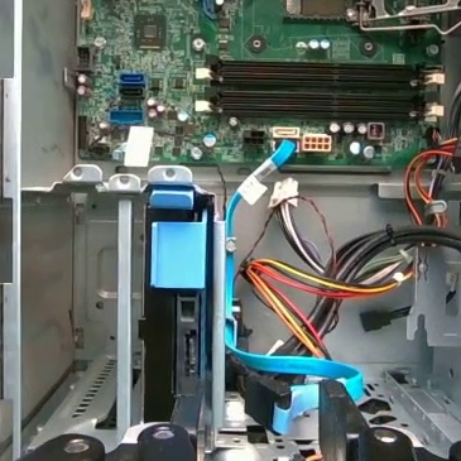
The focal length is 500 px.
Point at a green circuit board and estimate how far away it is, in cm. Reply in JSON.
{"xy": [150, 28], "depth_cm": 32.7}
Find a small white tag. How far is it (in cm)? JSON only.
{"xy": [139, 139], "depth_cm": 27.5}
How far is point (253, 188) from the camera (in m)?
0.283
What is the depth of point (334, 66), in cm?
32.8
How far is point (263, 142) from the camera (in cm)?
32.3
